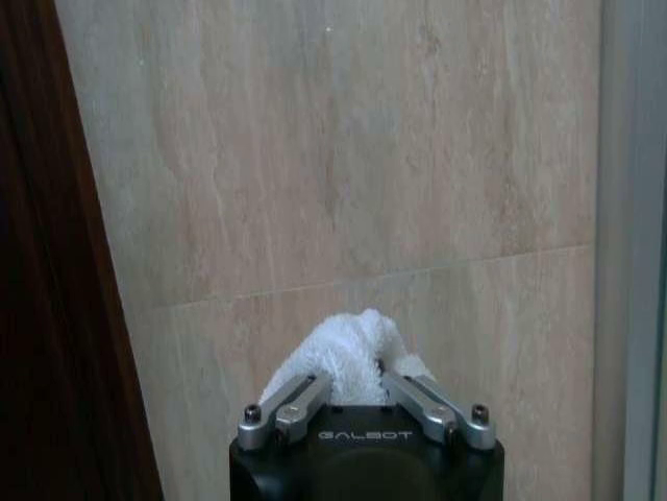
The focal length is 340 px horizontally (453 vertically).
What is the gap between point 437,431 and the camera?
126 millimetres

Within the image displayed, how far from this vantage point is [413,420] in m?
0.138

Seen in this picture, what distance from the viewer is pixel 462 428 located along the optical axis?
0.425 ft

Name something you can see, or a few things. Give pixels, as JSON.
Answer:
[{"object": "towel", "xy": [349, 359]}]

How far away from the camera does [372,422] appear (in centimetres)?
13.6

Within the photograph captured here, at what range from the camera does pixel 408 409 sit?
14.4 cm

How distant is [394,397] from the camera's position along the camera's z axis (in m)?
0.154
